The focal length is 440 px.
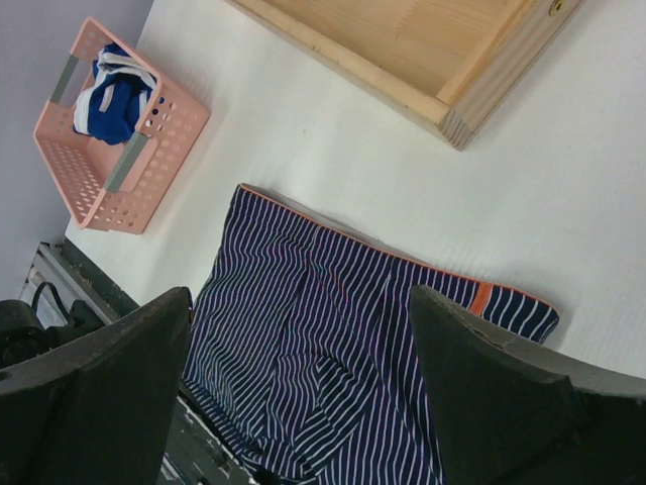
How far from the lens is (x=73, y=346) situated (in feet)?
0.29

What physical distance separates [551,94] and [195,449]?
448 mm

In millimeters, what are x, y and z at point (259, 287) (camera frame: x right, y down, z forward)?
(-62, 44, 428)

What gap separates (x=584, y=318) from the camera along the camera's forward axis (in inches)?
10.79

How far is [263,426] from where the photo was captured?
1.251 ft

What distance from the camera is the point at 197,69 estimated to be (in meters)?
0.58

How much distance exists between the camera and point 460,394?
10.3cm

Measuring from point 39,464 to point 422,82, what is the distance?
0.37 metres

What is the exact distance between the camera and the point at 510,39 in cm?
29.0

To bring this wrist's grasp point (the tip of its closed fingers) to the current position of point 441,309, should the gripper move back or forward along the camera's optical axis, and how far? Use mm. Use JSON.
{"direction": "back", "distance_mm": 32}

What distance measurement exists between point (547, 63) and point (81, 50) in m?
0.64

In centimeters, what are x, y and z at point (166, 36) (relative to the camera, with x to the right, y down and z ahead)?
(-23.8, -31.1, 64.8)

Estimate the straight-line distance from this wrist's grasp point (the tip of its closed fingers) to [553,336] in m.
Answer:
0.21

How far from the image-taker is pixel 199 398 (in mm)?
462

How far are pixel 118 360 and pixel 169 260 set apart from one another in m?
0.47

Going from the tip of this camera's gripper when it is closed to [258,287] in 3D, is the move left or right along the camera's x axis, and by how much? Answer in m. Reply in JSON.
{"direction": "left", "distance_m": 0.055}

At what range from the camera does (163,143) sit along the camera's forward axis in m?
0.52

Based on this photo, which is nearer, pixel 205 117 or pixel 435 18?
pixel 435 18

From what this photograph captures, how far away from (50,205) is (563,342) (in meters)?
0.81

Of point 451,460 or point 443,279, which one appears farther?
point 443,279

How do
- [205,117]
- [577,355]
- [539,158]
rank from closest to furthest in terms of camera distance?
[577,355] < [539,158] < [205,117]

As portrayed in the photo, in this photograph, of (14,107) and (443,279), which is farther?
(14,107)

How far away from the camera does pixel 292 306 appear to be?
1.306 feet

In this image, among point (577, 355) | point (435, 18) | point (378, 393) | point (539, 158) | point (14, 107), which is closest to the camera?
point (577, 355)

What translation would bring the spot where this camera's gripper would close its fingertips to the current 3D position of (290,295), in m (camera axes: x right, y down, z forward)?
(-0.022, 0.032, 0.254)

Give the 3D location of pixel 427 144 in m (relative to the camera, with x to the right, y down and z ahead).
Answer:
(0.085, -0.080, 0.362)
